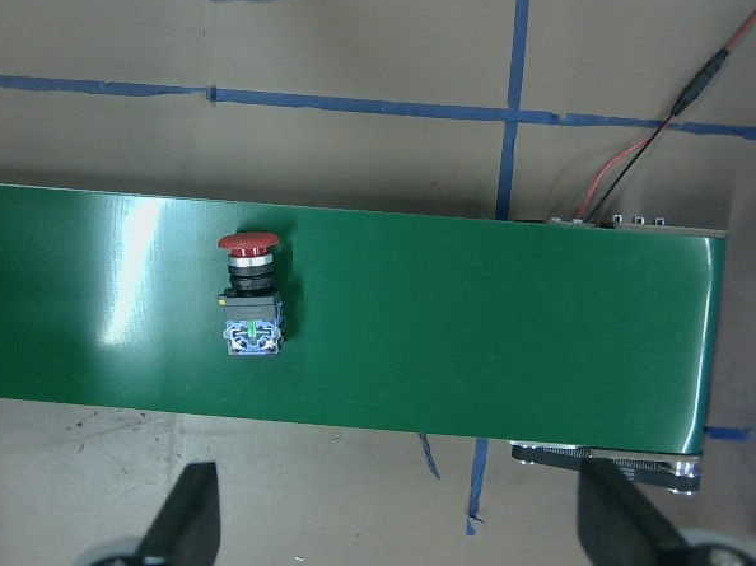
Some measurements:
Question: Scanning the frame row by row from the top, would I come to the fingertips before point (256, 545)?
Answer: Yes

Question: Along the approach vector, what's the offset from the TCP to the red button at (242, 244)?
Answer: 22.5 cm

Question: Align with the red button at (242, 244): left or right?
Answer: Left

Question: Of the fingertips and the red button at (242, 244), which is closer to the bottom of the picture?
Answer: The fingertips

